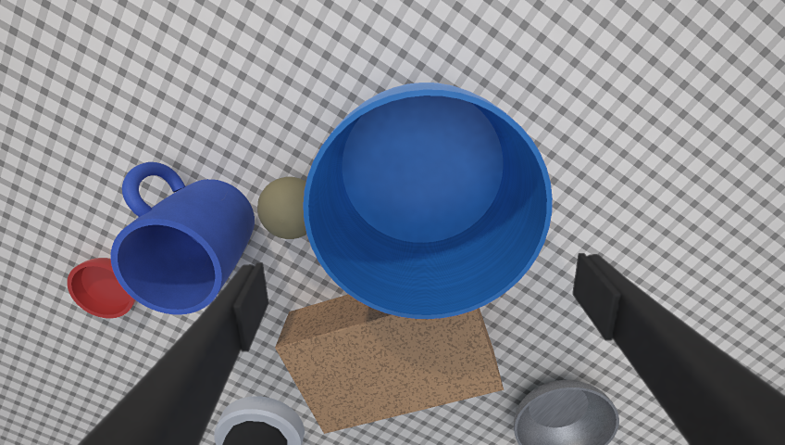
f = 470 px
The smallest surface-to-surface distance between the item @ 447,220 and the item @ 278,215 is 1.2 cm.
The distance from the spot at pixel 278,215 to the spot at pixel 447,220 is 13.7 cm.
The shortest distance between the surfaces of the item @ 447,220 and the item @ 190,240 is 6.6 cm.
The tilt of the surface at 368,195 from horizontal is 0 degrees.
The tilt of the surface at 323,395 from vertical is 90 degrees.
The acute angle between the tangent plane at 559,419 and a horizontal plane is 0 degrees.
